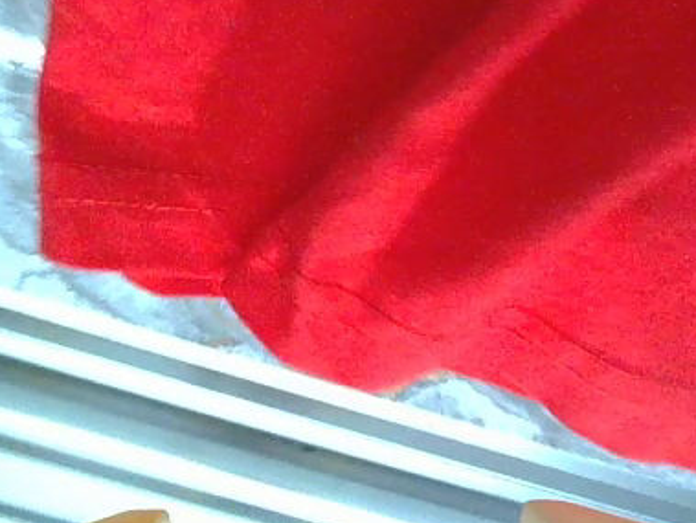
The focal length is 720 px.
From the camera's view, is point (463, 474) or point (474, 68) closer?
point (474, 68)

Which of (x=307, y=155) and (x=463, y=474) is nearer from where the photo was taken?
(x=307, y=155)

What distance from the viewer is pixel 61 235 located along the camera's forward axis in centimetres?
14.5

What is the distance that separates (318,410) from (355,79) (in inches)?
3.46

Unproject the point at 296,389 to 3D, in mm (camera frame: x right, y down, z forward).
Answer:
(-13, 32, 181)

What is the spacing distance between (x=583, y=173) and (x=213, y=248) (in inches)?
2.91

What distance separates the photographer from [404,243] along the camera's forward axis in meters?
0.138

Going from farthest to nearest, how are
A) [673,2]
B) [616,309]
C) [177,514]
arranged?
[177,514], [616,309], [673,2]

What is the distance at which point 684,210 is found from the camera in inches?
5.54

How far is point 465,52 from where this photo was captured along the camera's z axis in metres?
0.127

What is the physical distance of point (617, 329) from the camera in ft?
0.499

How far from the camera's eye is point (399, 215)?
0.136 m

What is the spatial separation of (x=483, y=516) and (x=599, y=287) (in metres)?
0.085

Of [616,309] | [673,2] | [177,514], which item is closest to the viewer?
[673,2]

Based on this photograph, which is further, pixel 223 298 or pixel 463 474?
pixel 463 474

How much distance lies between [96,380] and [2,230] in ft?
0.149

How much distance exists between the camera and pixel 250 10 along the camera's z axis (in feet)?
0.420

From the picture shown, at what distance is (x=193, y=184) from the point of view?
0.146 meters

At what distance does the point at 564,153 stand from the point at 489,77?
20mm

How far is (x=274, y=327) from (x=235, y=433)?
57mm

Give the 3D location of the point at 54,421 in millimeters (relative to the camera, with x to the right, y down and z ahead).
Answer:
(-80, 43, 192)

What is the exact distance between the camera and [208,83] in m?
0.136

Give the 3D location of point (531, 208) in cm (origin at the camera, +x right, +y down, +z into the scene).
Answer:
(3.4, -1.0, 13.3)
